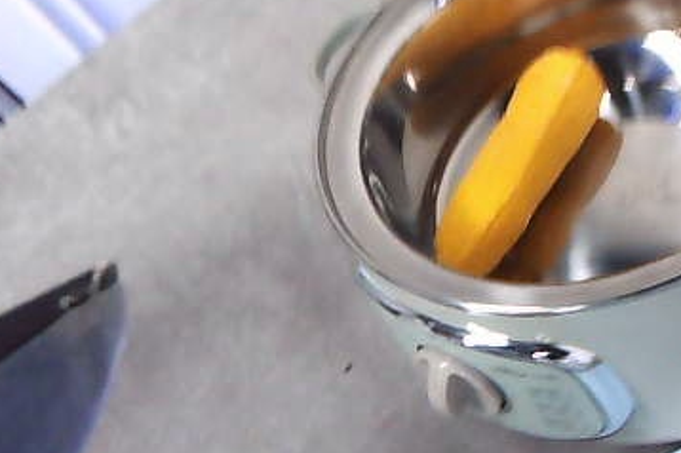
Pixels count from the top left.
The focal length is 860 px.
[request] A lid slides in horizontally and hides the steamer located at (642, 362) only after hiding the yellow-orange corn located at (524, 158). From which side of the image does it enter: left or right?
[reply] left
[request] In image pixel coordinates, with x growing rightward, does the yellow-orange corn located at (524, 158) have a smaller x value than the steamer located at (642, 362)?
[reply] yes
